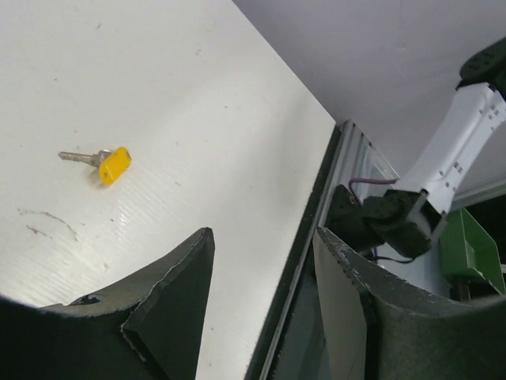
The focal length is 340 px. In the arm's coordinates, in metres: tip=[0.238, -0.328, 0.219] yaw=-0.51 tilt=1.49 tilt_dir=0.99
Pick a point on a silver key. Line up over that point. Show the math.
Silver key: at (93, 160)
Spot straight below the gripper: (100, 318)
Offset right in the picture ≈ -0.045 m
Offset up in the picture ≈ 0.134 m
Picture right, in the arm's axes = (cos(yaw), sin(yaw)) = (cos(-0.51), sin(-0.51)) = (0.873, -0.488)
Picture up, in the arm's axes = (-sin(yaw), cos(yaw)) = (0.488, 0.873)
Move = offset right * picture right + offset up * picture up = -0.045 * (0.873, -0.488) + 0.134 * (0.488, 0.873) = (0.026, 0.139) m
New position = tip + move = (0.238, -0.328) + (0.026, 0.139) = (0.264, -0.189) m
Length of the move = sqrt(0.026^2 + 0.139^2) = 0.141 m
Lined up before the move (within 0.02 m)? 0.141 >= 0.02, so no
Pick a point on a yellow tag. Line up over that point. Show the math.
Yellow tag: at (115, 165)
Spot straight below the gripper: (100, 318)
Offset right in the picture ≈ -0.028 m (measured in the arm's xy plane; from this camera angle, the point appears right of the landing spot)
Offset up in the picture ≈ 0.129 m
Picture right, in the arm's axes = (cos(yaw), sin(yaw)) = (cos(-0.51), sin(-0.51)) = (0.873, -0.488)
Picture up, in the arm's axes = (-sin(yaw), cos(yaw)) = (0.488, 0.873)
Move = offset right * picture right + offset up * picture up = -0.028 * (0.873, -0.488) + 0.129 * (0.488, 0.873) = (0.039, 0.126) m
New position = tip + move = (0.238, -0.328) + (0.039, 0.126) = (0.277, -0.202) m
Length of the move = sqrt(0.039^2 + 0.126^2) = 0.132 m
Lined up before the move (within 0.02 m)? 0.132 >= 0.02, so no
